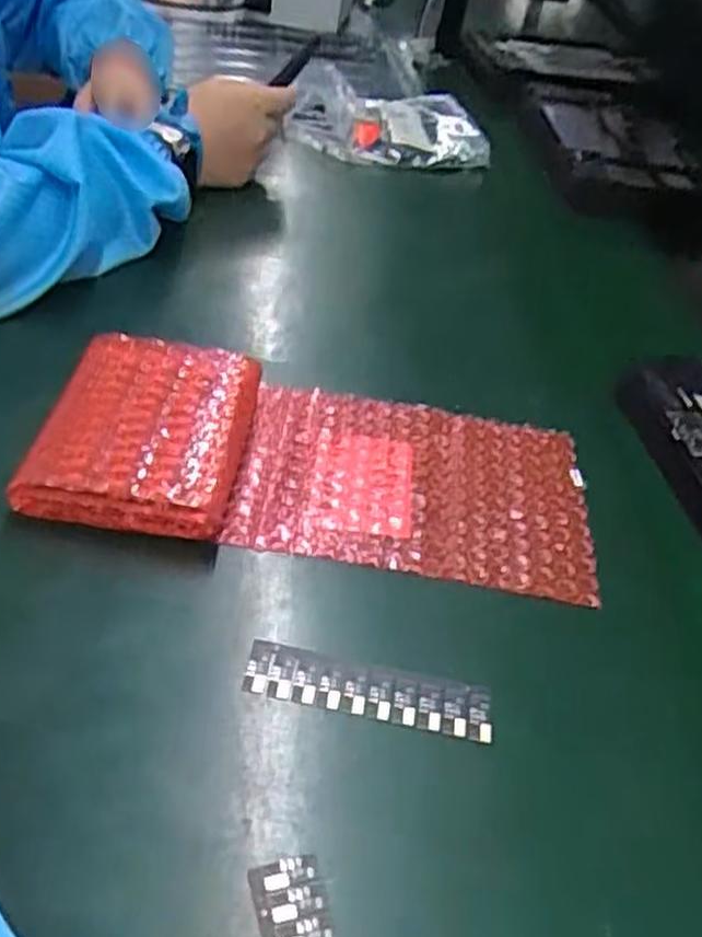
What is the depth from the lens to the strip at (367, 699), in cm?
34.2
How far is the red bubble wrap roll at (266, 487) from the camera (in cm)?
42.8
